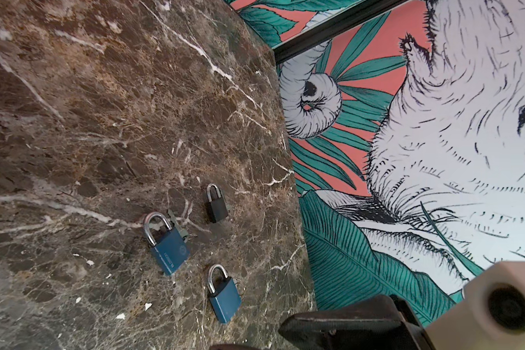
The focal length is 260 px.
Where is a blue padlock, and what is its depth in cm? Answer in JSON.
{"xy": [170, 251], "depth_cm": 28.4}
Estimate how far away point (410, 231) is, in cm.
62.4
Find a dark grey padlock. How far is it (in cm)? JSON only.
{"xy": [214, 205], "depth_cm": 36.5}
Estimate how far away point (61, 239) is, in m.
0.210
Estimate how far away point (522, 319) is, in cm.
11.6
